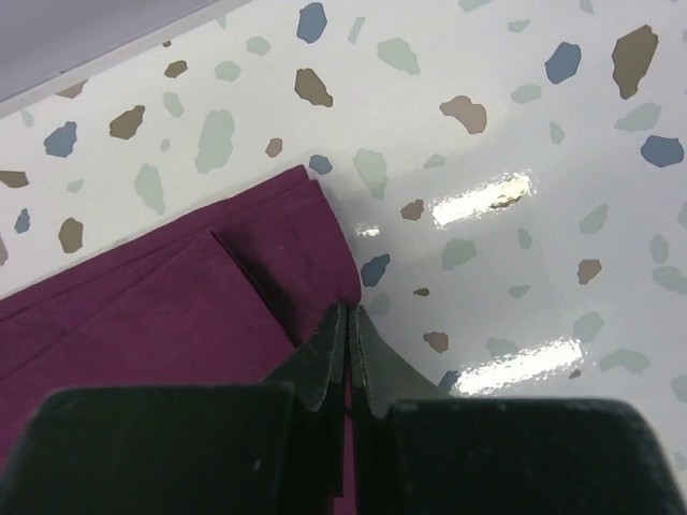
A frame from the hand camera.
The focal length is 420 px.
Judging from the image, how far is the surface at (205,349) from the surface at (176,241), in metres?
Answer:
0.048 meters
What distance is the surface at (155,65) from the camera at, in metres?
Answer:
0.178 meters
The surface at (86,332) or the surface at (302,474): which one is nearer the camera?
Answer:
the surface at (302,474)
Report the point-to-point distance between the surface at (9,260) and the surface at (147,193). In metres, please.
Answer:
0.076 meters
Compute the depth of the surface at (205,349) in camera coordinates. In metres, please.
Answer:
0.181 meters
what's the real distance the surface at (302,474) to the surface at (86,332)
In metres, please.
Answer:
0.180 meters
In this picture, how far from the camera is the surface at (147,193), in metres?
Answer:
0.184 meters
Guess how far the surface at (9,260) is from the lens. In metres, please.
Answer:
0.193 meters
